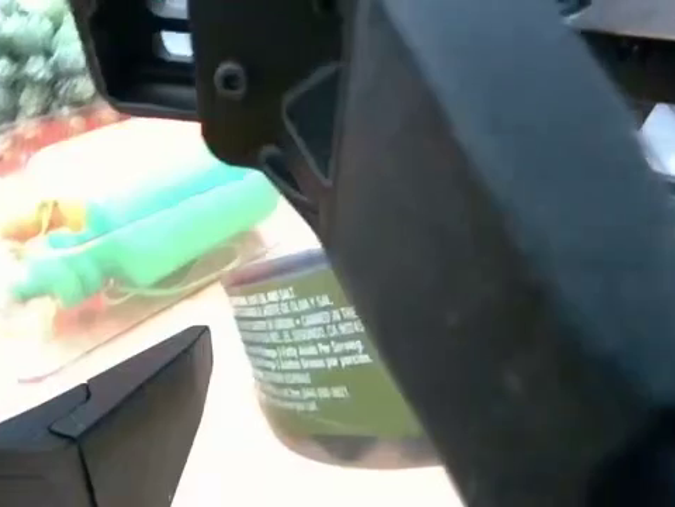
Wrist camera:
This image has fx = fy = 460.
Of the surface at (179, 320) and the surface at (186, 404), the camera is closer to the surface at (186, 404).
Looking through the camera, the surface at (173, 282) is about 308 millimetres away.
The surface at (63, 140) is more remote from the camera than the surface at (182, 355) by 282 millimetres.
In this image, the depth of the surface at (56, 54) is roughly 357 millimetres.
